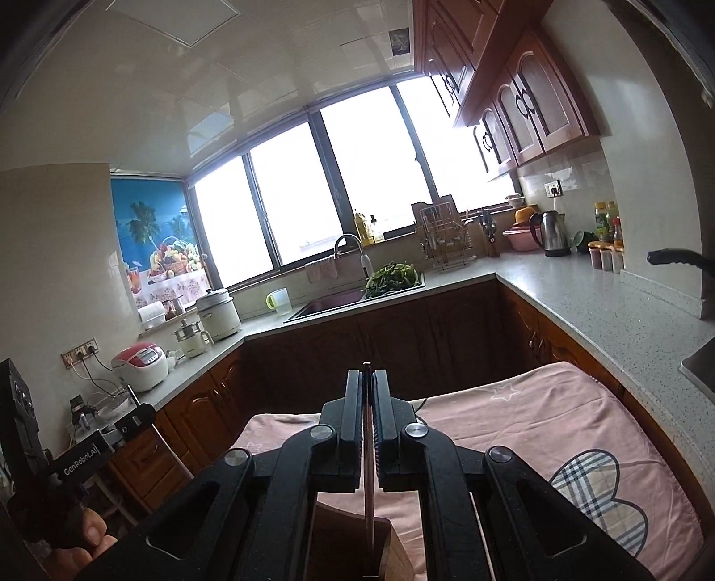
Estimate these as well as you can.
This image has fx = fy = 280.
1. Can you see the pink cloth?
yes
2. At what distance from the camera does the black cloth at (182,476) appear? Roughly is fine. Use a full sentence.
I don't see any black cloth in this image.
